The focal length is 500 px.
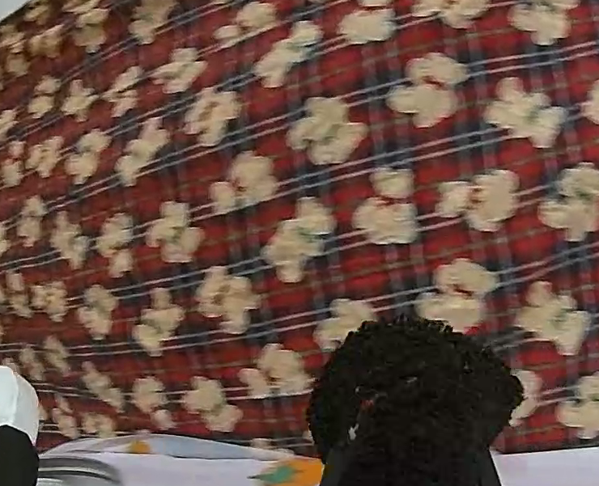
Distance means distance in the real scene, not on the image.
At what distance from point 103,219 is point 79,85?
23.4cm

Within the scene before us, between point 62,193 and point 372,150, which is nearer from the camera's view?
point 372,150

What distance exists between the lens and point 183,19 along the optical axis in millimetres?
610

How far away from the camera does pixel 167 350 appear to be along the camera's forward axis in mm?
579

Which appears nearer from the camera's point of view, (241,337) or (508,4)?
(508,4)

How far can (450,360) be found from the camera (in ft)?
0.388

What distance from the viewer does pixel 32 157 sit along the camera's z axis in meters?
0.691

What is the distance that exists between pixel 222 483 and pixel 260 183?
1.060ft

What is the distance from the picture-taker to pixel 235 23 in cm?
57.6

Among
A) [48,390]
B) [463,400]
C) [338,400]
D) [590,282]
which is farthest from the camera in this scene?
[48,390]

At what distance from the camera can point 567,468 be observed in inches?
14.98

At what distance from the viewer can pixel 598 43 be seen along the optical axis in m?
0.413

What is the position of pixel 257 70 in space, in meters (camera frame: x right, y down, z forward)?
(-0.053, -0.196, 0.542)

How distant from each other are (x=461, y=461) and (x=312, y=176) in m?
0.436

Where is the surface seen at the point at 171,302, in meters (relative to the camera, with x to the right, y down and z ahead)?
(-0.153, 0.065, 0.573)

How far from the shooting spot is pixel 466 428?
96 millimetres

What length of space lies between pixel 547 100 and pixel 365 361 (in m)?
0.416

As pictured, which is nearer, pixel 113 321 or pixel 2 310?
pixel 113 321

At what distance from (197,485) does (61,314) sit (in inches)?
12.81

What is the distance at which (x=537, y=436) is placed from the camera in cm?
44.2

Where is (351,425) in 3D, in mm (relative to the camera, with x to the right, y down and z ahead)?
(12, 43, 112)

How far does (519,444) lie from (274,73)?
1.573ft

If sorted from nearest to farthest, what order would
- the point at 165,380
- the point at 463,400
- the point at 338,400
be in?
the point at 463,400
the point at 338,400
the point at 165,380
